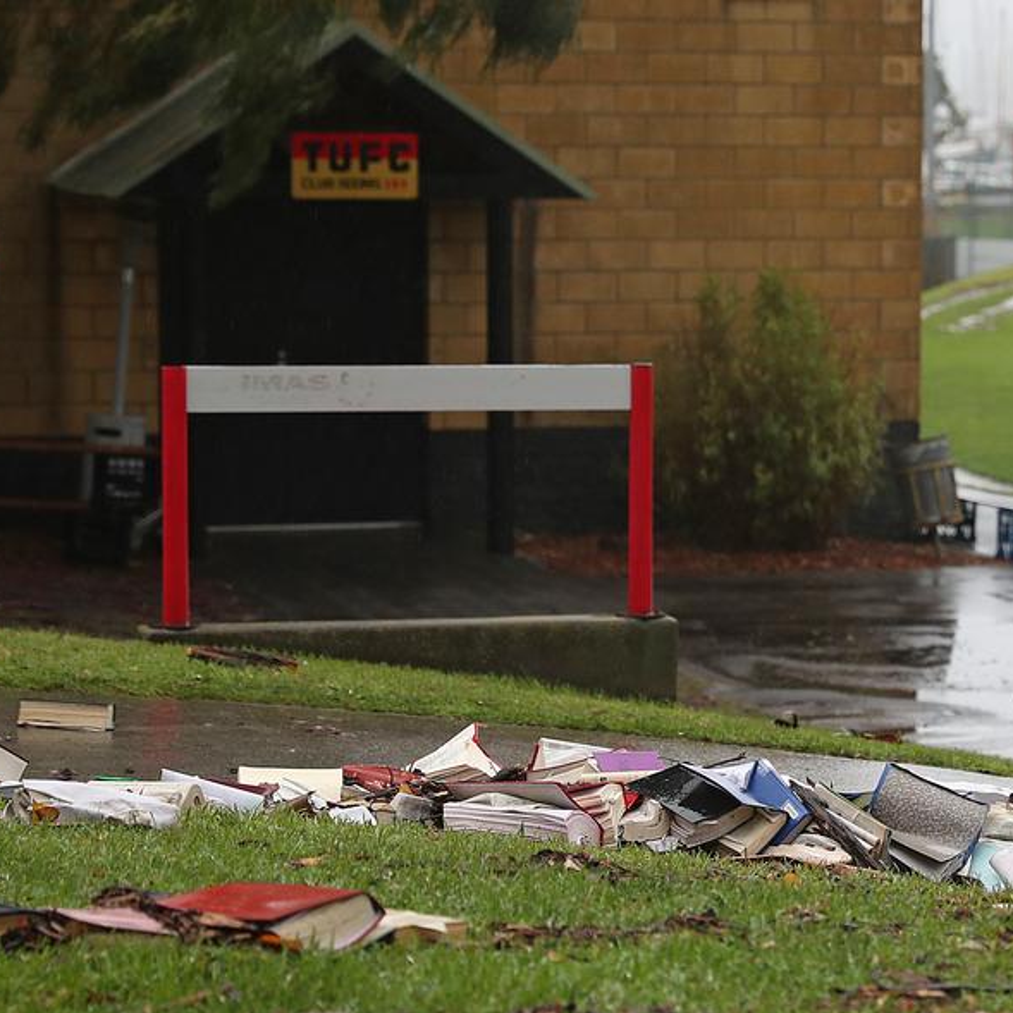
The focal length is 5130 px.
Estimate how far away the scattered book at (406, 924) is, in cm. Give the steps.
Edges: (360, 940), (465, 932)
Actual size ≈ 24.9 cm
Apparent size = √((465 - 360)² + (940 - 932)²) = 105 px
Depth = focal length × actual size / apparent size = 5130 × 24.9 / 105 = 1216.5 cm
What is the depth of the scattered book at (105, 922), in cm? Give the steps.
Edges: (52, 912), (163, 924)
Actual size ≈ 26.3 cm
Apparent size = √((163 - 52)² + (924 - 912)²) = 112 px
Depth = focal length × actual size / apparent size = 5130 × 26.3 / 112 = 1204.6 cm
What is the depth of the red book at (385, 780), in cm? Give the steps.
Edges: (342, 777), (418, 781)
Actual size ≈ 27.7 cm
Apparent size = √((418 - 342)² + (781 - 777)²) = 76 px
Depth = focal length × actual size / apparent size = 5130 × 27.7 / 76 = 1869.8 cm
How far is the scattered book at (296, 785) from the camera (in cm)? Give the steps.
Edges: (238, 783), (344, 785)
Actual size ≈ 38.1 cm
Apparent size = √((344 - 238)² + (785 - 783)²) = 106 px
Depth = focal length × actual size / apparent size = 5130 × 38.1 / 106 = 1843.9 cm
